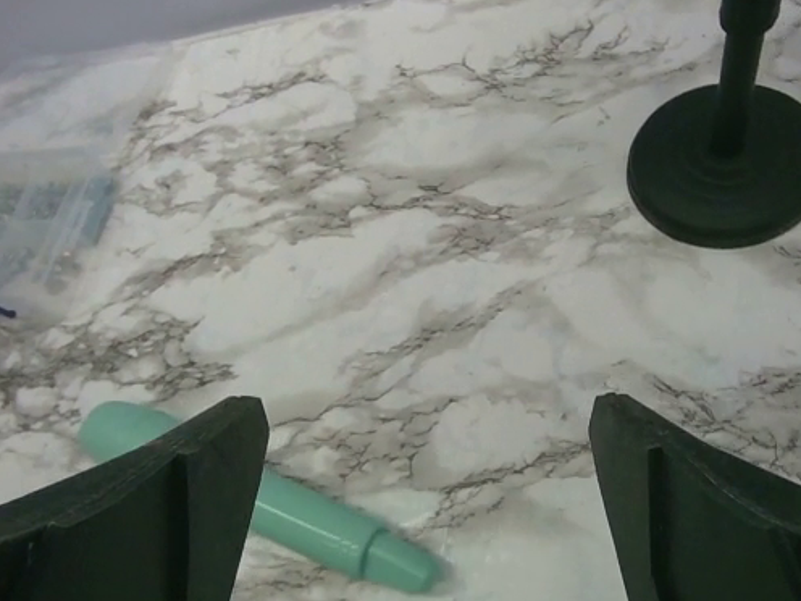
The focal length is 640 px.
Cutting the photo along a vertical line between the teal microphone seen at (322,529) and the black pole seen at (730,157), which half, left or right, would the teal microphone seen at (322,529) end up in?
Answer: left
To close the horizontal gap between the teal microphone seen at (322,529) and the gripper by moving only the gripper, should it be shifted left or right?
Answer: left
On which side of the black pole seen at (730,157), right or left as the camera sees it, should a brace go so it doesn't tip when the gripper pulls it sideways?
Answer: left
